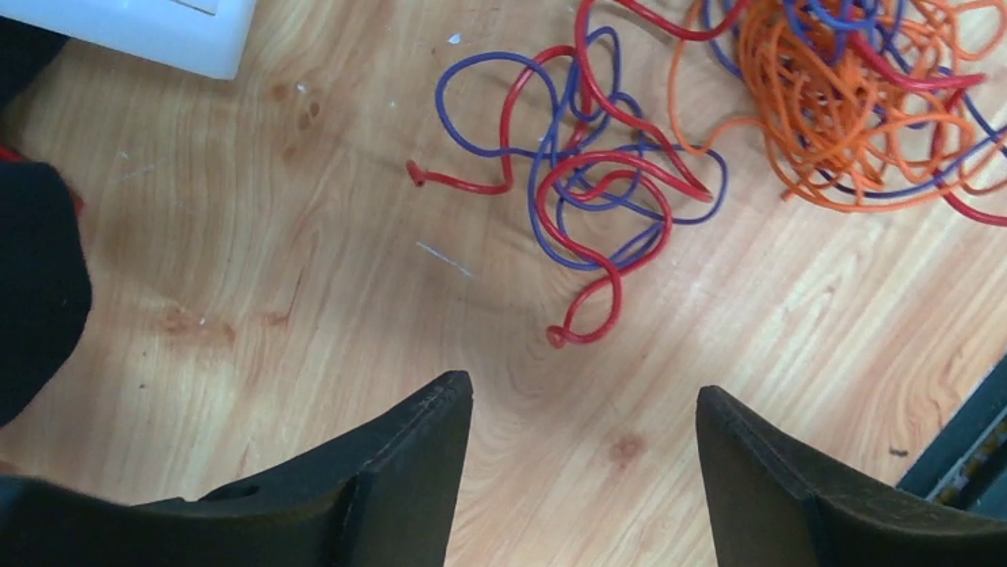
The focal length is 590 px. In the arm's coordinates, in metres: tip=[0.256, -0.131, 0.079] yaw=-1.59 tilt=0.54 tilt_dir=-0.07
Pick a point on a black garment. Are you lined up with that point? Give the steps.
Black garment: at (45, 285)
Where the gripper would land: (579, 306)
Error right in the picture ≈ -0.081 m
Error up in the picture ≈ 0.041 m
Picture right, in the arm's axes = (cos(yaw), sin(yaw)) = (cos(-1.59), sin(-1.59)) = (-0.019, -1.000)
Picture up, in the arm's axes = (-sin(yaw), cos(yaw)) = (1.000, -0.019)
Move = error right × picture right + error up × picture up = -0.081 × (-0.019, -1.000) + 0.041 × (1.000, -0.019) = (0.043, 0.080) m
New position = tip + move = (0.256, -0.131) + (0.043, 0.080) = (0.299, -0.051) m
Length of the move = √(0.043² + 0.080²) = 0.091 m
Lined up (within 0.02 m)? 0.091 ≥ 0.02, so no
